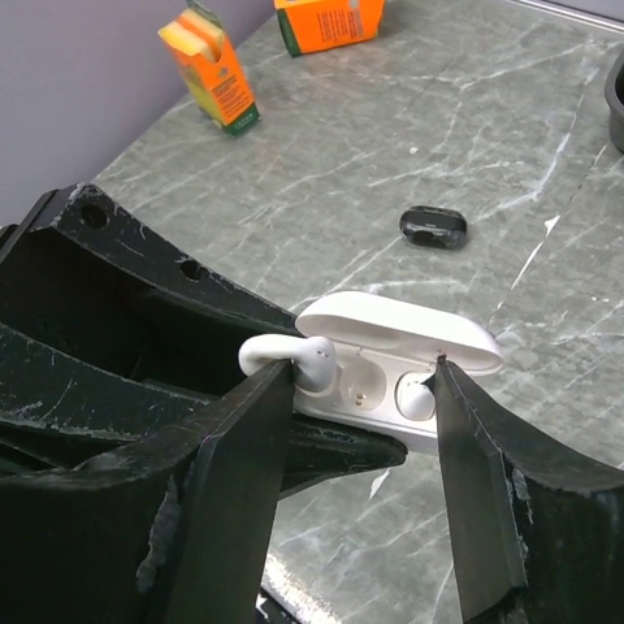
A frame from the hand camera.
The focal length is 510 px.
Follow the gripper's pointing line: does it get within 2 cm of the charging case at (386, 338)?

yes

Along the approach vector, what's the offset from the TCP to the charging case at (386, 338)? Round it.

1 cm

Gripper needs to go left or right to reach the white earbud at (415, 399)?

right

